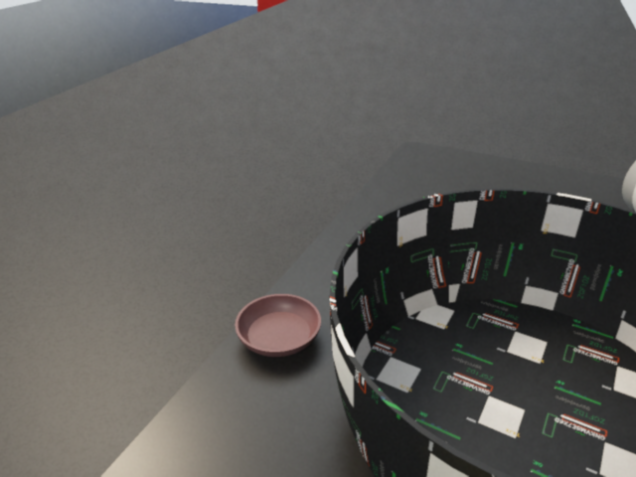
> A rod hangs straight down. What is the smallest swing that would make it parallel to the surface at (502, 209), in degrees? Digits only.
2
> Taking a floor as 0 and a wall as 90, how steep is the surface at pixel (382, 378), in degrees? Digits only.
0
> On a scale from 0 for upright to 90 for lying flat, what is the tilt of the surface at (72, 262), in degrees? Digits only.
90
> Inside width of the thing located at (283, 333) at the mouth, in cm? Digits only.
4.7
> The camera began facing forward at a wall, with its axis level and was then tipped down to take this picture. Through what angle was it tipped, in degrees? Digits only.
33
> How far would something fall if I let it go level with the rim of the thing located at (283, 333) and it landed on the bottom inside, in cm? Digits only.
0.9
